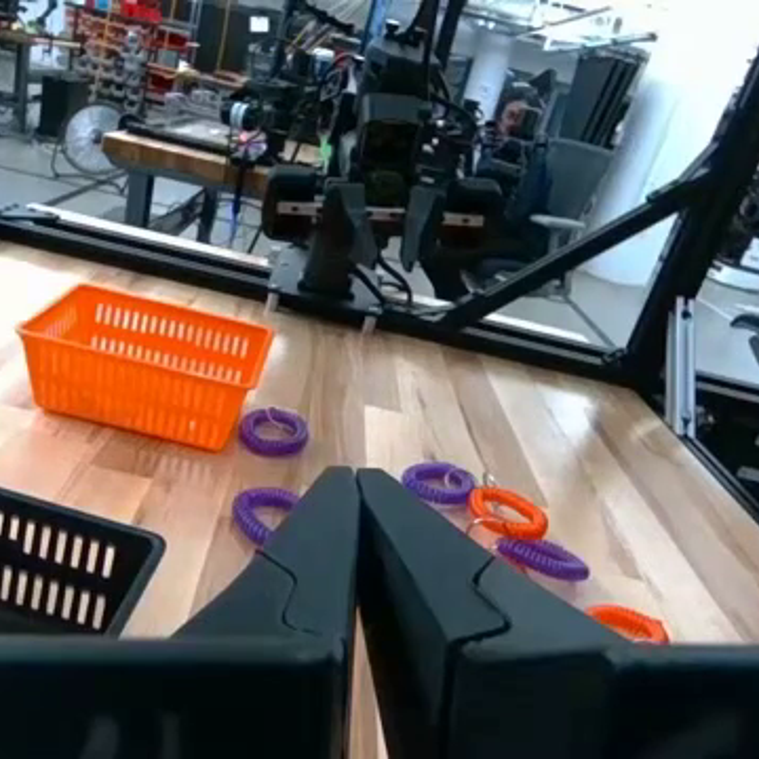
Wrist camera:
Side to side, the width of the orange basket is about 14 centimeters.
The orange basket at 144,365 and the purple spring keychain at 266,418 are 12 centimeters apart.
